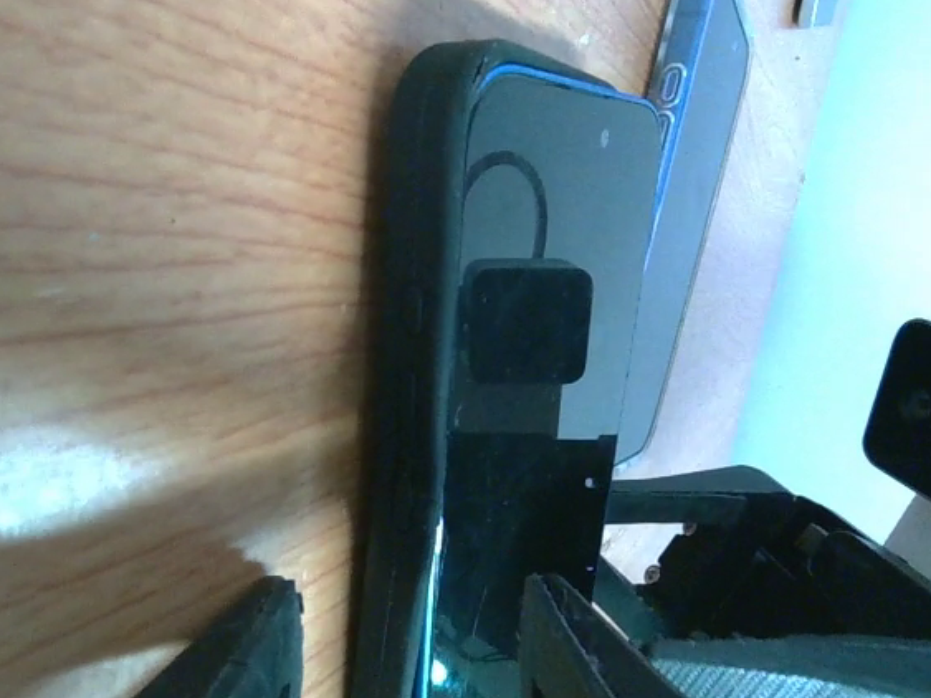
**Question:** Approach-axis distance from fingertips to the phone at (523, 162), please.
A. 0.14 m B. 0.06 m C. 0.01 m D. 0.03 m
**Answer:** D

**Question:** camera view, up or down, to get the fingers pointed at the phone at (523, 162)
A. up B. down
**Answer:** A

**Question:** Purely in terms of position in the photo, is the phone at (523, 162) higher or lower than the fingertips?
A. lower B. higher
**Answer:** B

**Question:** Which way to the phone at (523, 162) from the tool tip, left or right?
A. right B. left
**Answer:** A

